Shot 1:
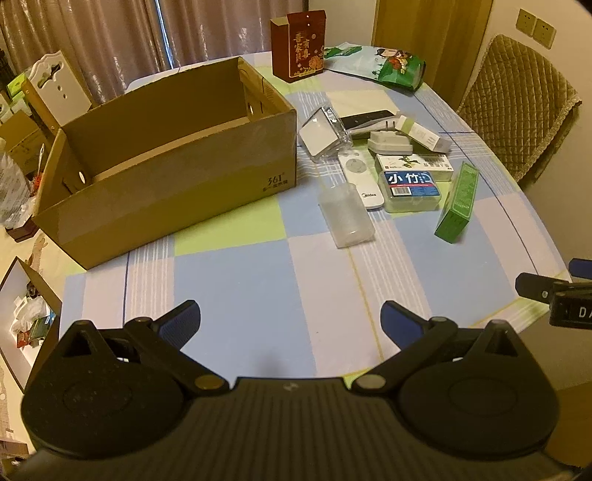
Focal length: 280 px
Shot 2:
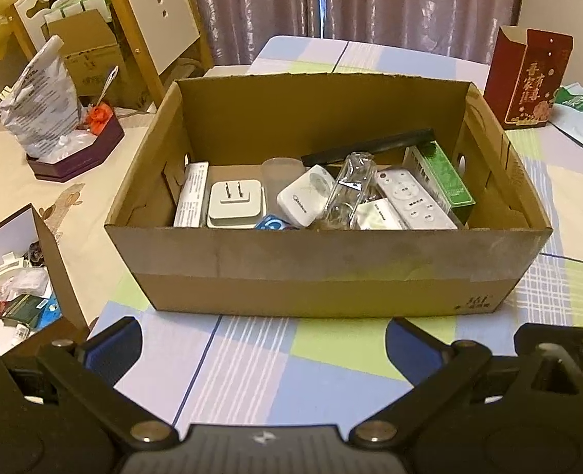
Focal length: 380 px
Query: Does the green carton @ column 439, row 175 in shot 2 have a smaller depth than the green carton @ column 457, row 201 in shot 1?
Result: No.
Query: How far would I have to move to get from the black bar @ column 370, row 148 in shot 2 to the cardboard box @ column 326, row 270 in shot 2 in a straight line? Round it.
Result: Approximately 18 cm.
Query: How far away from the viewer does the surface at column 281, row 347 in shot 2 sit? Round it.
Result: Approximately 33 cm.
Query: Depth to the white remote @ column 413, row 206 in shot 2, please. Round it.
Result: Approximately 37 cm.
